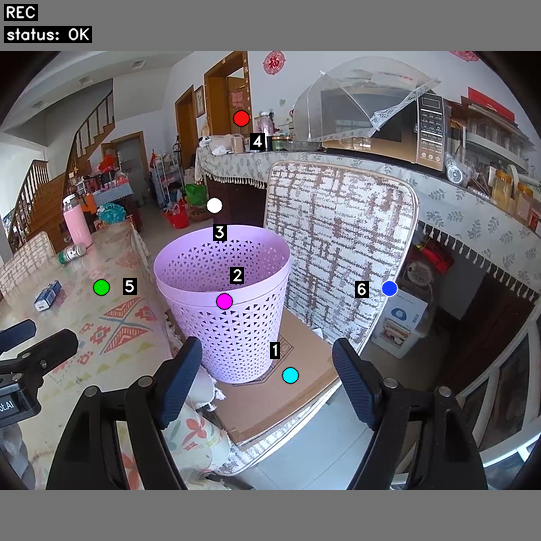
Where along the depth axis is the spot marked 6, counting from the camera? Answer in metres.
approximately 0.382 m
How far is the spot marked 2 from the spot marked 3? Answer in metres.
approximately 1.585 m
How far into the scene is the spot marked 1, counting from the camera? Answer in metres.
approximately 0.406 m
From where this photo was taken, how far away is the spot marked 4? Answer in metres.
approximately 2.161 m
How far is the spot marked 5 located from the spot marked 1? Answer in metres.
approximately 0.414 m
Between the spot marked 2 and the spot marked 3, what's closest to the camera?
the spot marked 2
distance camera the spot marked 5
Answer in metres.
approximately 0.289 m
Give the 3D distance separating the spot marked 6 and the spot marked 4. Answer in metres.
approximately 2.958 m
